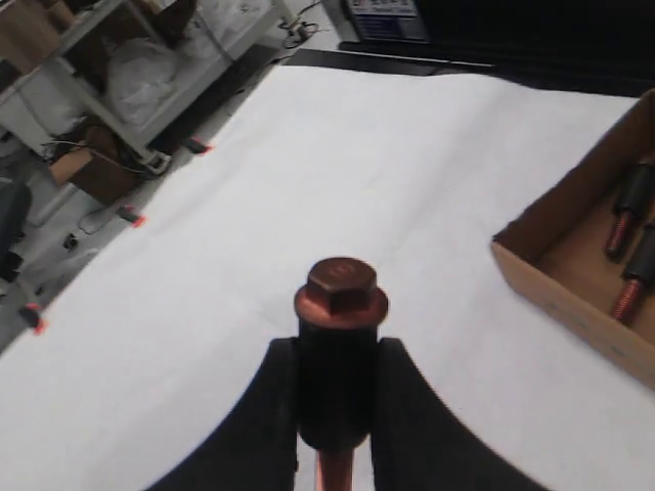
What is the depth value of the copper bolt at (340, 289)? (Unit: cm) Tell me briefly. From the viewpoint of this photo, the copper bolt at (340, 289) is 9.8 cm away.
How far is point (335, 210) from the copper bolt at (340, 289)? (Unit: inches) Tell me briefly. A straight line from point (335, 210) to the copper bolt at (340, 289) would be 14.4 in long.
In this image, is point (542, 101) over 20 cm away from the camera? Yep.
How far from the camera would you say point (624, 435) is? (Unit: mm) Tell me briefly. The estimated depth of point (624, 435) from the camera is 255 mm.
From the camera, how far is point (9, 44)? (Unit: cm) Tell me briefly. The distance from the camera to point (9, 44) is 164.2 cm.
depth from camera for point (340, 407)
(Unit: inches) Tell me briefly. The distance from the camera to point (340, 407) is 4.2 in.
